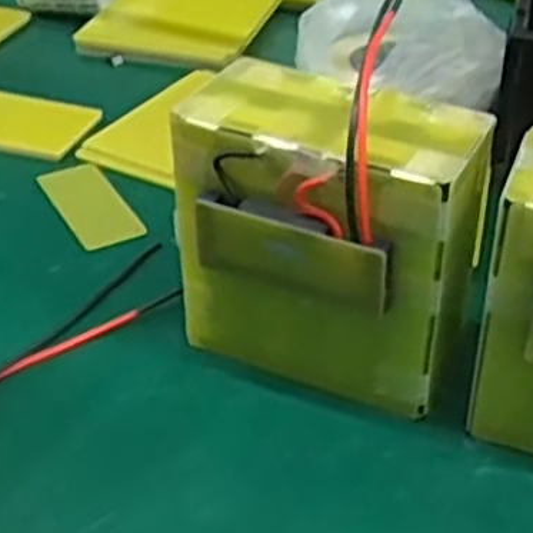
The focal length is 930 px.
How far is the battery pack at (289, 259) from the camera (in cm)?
46.5
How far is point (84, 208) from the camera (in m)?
0.610
